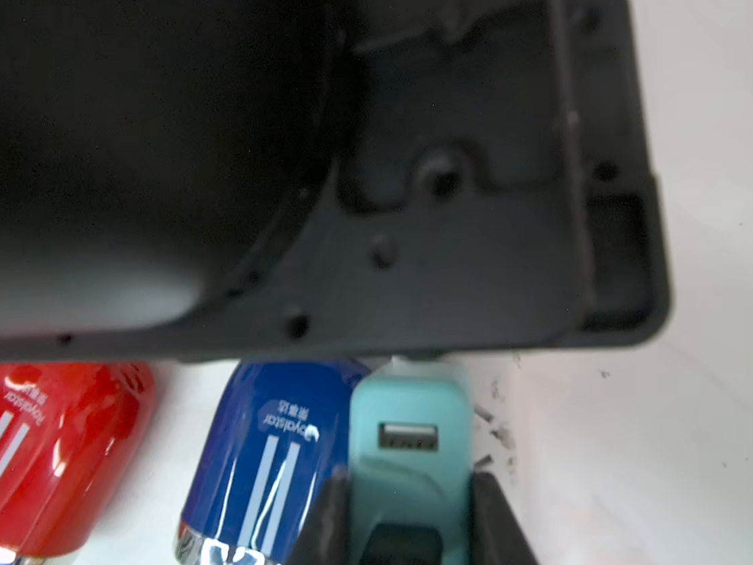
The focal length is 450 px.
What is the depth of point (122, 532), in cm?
16.2
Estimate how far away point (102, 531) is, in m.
0.163
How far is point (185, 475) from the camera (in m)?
0.164
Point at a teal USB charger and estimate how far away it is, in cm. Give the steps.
Position in the image: (412, 407)
Edge pixels: (352, 486), (469, 489)
Apparent span = sqrt((469 - 352)^2 + (489 - 486)^2) = 117 px
Real span ≈ 2.2 cm
Distance = focal length * real span / apparent span = 450 * 2.2 / 117 = 8.5 cm
